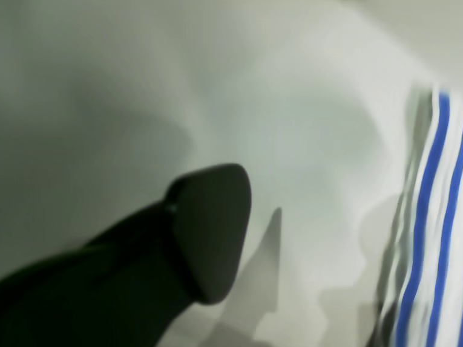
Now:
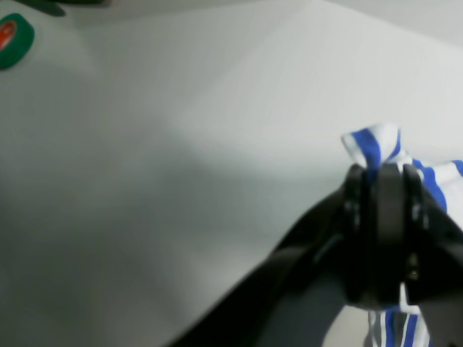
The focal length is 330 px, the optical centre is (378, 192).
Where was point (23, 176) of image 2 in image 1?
out of view
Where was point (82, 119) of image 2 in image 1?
out of view
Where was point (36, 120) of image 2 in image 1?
out of view
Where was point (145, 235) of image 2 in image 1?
out of view
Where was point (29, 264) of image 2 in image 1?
out of view
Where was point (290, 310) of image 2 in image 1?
on the gripper
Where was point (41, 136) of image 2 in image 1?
out of view
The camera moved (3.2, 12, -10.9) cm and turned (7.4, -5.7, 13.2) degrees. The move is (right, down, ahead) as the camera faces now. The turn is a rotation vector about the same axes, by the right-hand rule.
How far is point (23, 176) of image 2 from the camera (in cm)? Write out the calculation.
Match in image 1: out of view, so can't triangulate
Depth ≈ 25.8 cm
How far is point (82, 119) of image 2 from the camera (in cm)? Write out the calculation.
Match in image 1: out of view, so can't triangulate
Depth ≈ 27.2 cm
